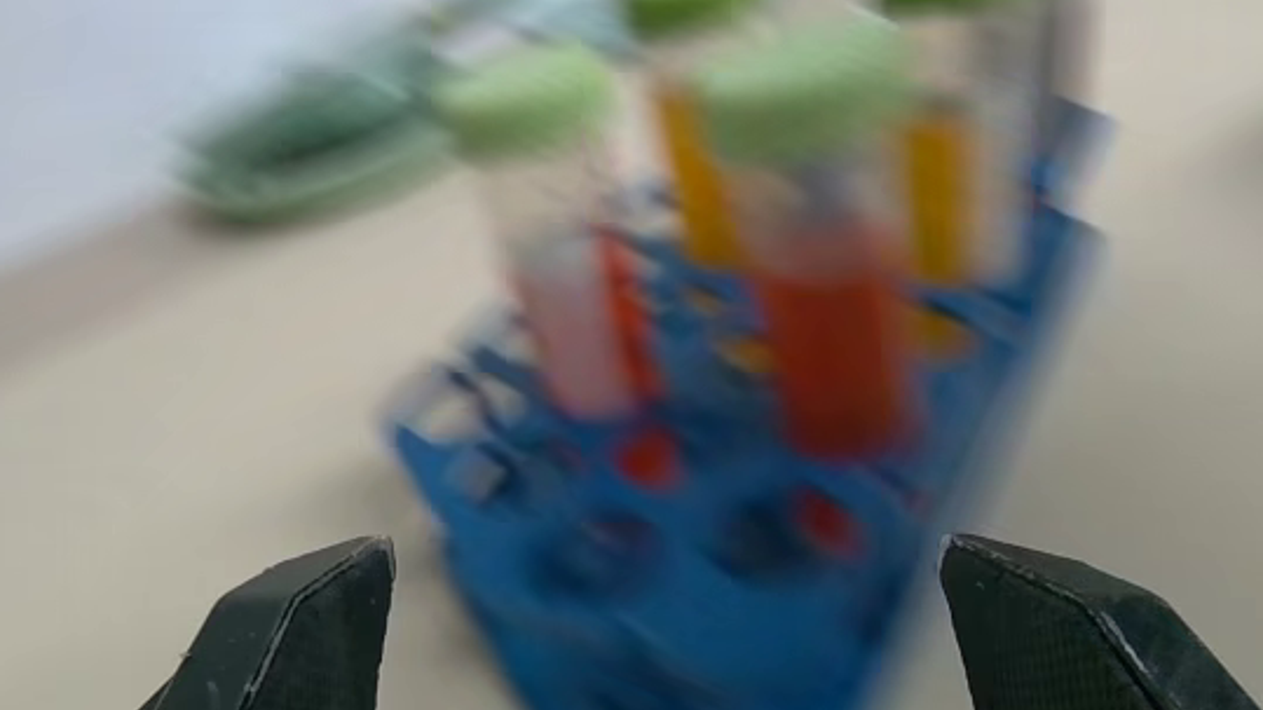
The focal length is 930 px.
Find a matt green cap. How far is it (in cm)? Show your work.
Position in the image: (807, 92)
Opposite edges: (703, 118), (908, 67)
Apparent size = sqrt((908 - 703)^2 + (118 - 67)^2) = 211 px
Physical size ≈ 3.3 cm
Depth = focal length * physical size / apparent size = 930 * 3.3 / 211 = 14.5 cm
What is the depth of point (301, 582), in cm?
8.1
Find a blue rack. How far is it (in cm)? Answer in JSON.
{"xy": [692, 643], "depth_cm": 15.6}
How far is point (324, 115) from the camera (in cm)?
50.8
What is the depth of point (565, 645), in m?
0.166
